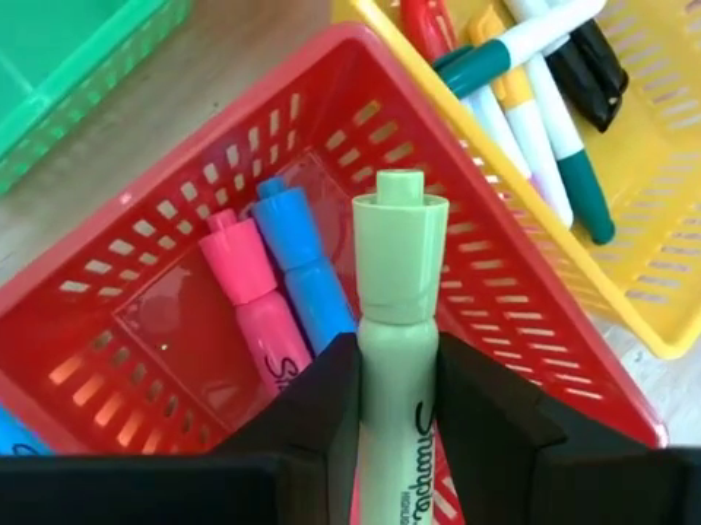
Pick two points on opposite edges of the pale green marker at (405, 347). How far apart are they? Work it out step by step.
Physical span ≈ 1.4 cm
Edges: (359, 347), (437, 347)
Apparent span = 437 - 359 = 78 px
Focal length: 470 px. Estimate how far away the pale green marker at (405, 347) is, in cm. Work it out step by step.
Distance = focal length × physical span / apparent span = 470 × 1.4 / 78 = 8.4 cm
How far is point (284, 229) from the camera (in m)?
0.146
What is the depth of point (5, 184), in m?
0.135
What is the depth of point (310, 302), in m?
0.150
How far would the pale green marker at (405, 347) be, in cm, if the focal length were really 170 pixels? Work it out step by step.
Distance = focal length × physical span / apparent span = 170 × 1.4 / 78 = 3.1 cm
